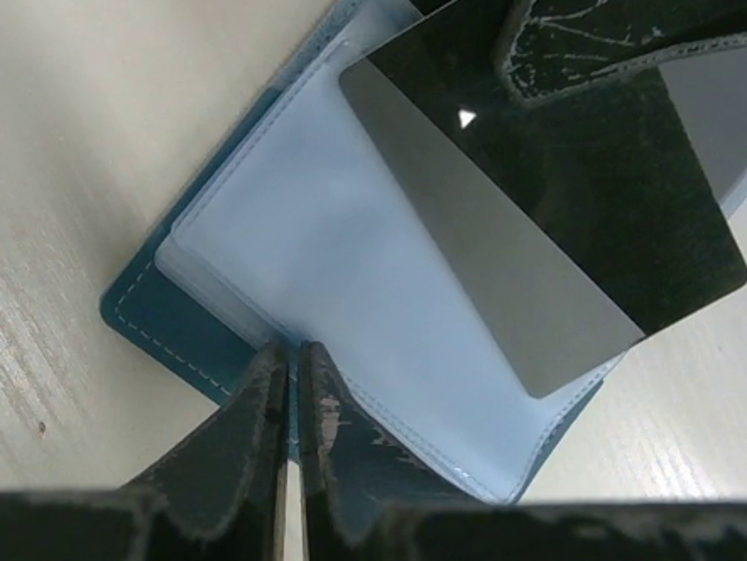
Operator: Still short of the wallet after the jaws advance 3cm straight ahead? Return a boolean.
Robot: False
